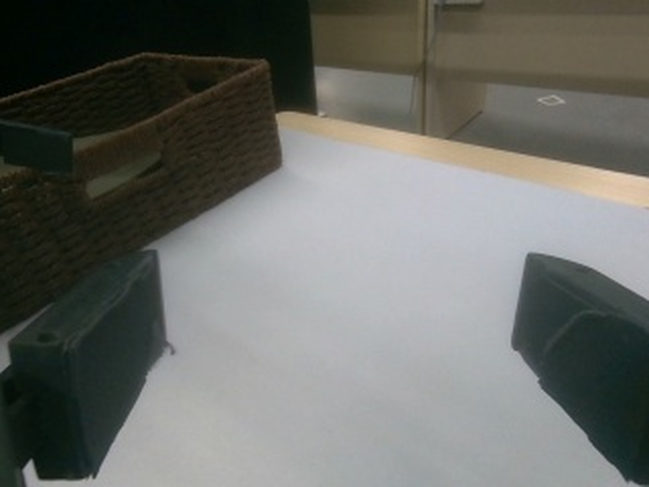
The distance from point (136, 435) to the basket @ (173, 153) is 25.7 centimetres.
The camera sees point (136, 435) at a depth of 26.4 centimetres.
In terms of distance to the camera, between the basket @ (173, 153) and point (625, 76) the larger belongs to point (625, 76).
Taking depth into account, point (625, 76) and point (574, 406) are 169.5 centimetres apart.
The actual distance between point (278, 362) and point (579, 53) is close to 159.4 centimetres.
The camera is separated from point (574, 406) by 8.1 centimetres.
